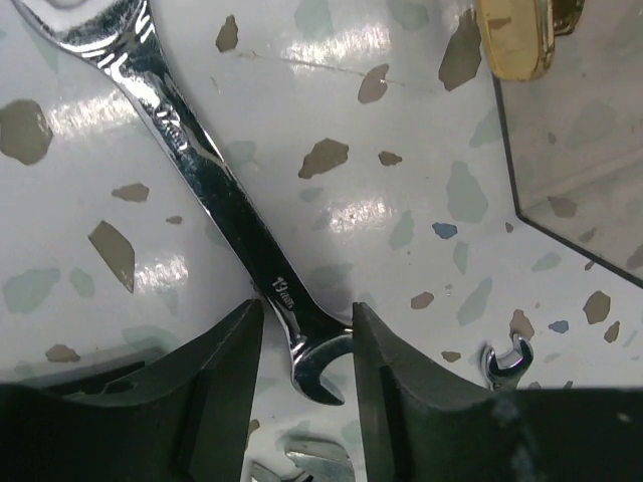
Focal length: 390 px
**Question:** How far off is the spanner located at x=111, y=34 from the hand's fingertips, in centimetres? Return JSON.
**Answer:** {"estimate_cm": 10.7}

